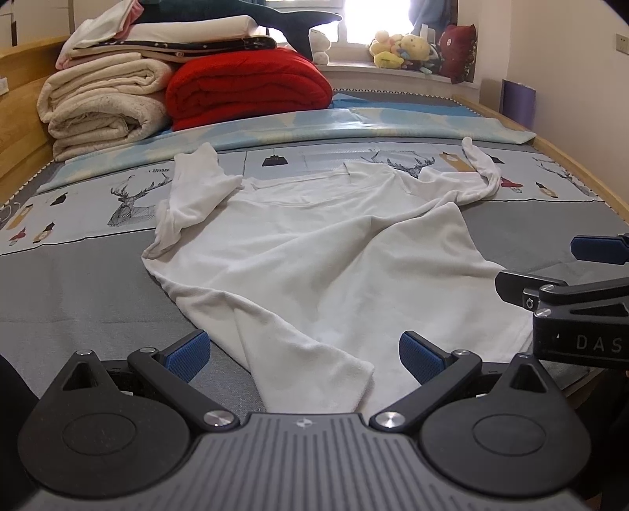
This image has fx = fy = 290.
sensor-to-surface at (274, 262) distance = 32.5 centimetres
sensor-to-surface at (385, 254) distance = 33.5 centimetres
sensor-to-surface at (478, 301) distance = 27.9 centimetres
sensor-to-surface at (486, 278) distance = 30.2 centimetres
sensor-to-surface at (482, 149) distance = 68.5 centimetres
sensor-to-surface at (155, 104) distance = 80.3 centimetres
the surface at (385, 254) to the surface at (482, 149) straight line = 62.0 centimetres
